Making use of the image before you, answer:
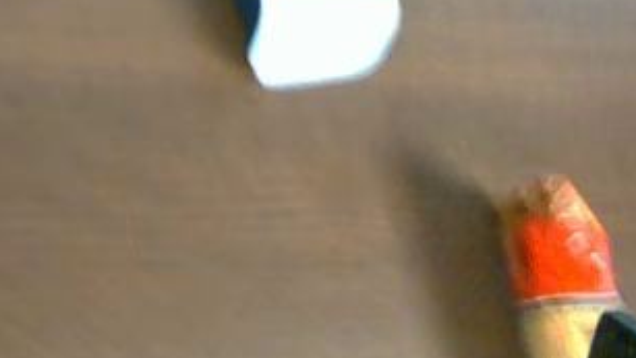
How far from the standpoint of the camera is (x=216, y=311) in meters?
0.36

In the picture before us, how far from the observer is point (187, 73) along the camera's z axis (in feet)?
1.33

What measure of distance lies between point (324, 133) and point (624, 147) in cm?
24.0

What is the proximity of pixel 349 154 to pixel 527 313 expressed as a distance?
13.6 cm

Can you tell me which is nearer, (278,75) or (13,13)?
(13,13)

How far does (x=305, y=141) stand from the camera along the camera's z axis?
41.8 centimetres

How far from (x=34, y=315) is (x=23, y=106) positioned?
11.5 centimetres

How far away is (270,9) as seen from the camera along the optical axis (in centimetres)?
37.7

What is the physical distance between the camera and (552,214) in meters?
0.38

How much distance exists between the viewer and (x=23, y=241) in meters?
0.34

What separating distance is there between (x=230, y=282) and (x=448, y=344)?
0.13 m

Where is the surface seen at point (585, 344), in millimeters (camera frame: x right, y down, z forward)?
(134, 83, 360)

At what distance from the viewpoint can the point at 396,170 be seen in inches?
17.09

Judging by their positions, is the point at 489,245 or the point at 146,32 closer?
the point at 146,32

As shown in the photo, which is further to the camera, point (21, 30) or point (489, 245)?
point (489, 245)

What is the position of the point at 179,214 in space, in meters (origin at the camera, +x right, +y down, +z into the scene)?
(-0.077, 0.019, 0.371)

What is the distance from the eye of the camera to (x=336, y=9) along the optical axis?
1.292 feet

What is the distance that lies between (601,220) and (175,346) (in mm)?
303

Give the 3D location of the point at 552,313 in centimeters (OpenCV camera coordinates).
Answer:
(12.1, 6.9, 37.0)

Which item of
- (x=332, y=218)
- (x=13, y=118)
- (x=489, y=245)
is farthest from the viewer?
(x=489, y=245)

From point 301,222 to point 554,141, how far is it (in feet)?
0.68

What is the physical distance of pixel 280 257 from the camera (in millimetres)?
383

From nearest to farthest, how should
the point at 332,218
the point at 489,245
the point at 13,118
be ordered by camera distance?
the point at 13,118
the point at 332,218
the point at 489,245
